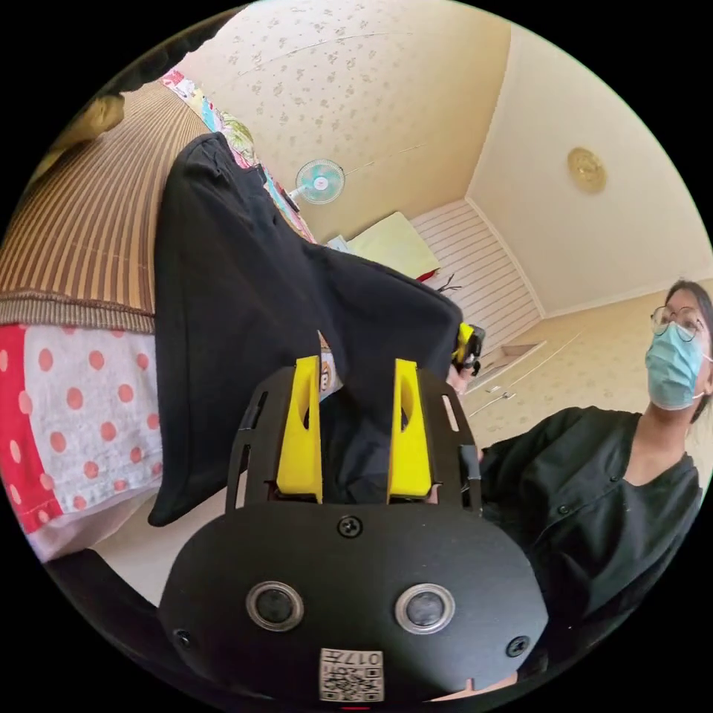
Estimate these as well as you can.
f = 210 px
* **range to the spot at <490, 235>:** 10 ft.
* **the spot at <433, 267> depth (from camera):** 10 ft.
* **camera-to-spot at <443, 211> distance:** 10 ft.
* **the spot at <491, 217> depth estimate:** 10 ft.
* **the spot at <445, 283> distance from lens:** 11 ft.
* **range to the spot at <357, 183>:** 7 ft.
